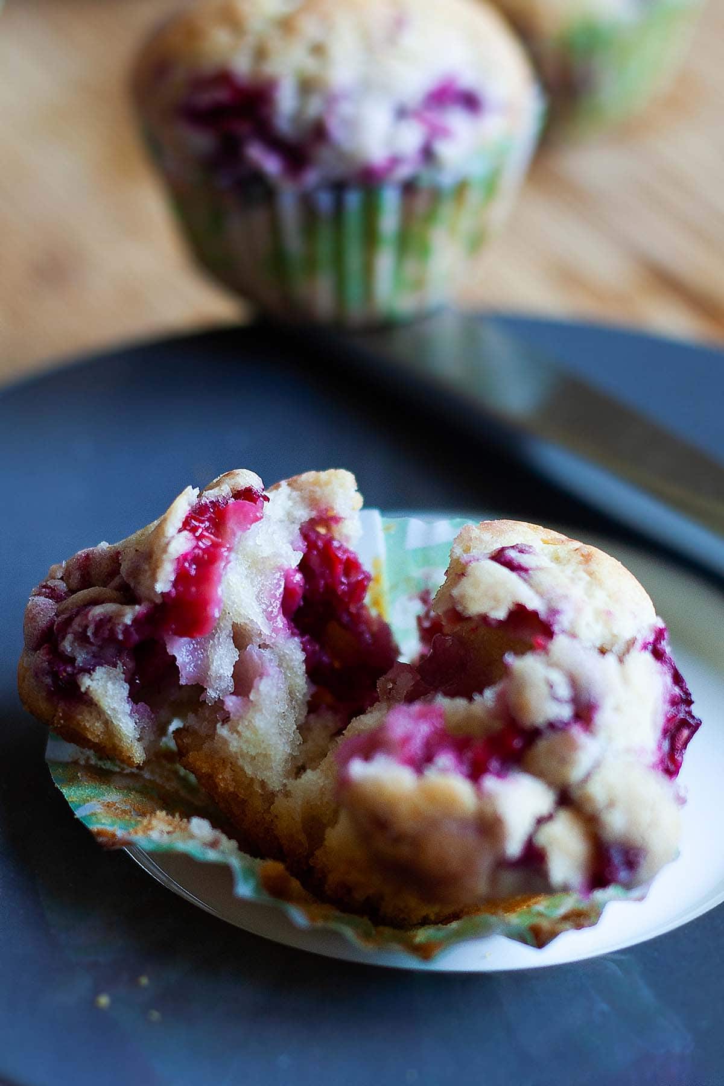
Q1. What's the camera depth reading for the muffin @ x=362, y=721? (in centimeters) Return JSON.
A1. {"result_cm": 25.8}

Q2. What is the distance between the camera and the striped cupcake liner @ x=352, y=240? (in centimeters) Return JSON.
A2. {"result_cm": 39.5}

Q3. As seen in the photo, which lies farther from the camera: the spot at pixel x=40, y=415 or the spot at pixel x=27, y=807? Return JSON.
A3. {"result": "spot at pixel x=40, y=415"}

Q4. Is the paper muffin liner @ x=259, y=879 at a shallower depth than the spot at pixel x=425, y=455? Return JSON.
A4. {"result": true}

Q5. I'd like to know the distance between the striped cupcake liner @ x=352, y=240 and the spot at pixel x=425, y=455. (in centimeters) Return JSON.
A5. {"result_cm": 7.0}

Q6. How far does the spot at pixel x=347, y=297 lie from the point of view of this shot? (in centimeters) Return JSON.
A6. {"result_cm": 40.9}

